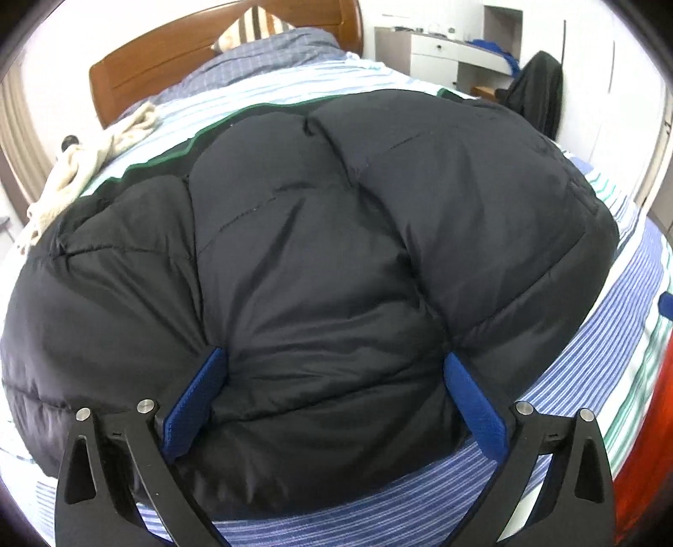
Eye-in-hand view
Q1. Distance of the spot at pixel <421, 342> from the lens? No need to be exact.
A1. 91 millimeters

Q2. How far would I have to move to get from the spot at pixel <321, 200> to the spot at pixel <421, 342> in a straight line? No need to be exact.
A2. 73 millimeters

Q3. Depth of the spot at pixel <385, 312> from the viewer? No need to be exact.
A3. 93 millimeters

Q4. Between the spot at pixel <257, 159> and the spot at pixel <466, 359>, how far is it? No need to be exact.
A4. 139 millimeters

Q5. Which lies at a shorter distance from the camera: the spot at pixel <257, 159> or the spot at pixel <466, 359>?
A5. the spot at pixel <466, 359>

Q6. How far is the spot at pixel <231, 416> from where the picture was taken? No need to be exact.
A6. 78 millimeters

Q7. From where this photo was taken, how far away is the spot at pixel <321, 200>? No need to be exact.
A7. 113 millimeters

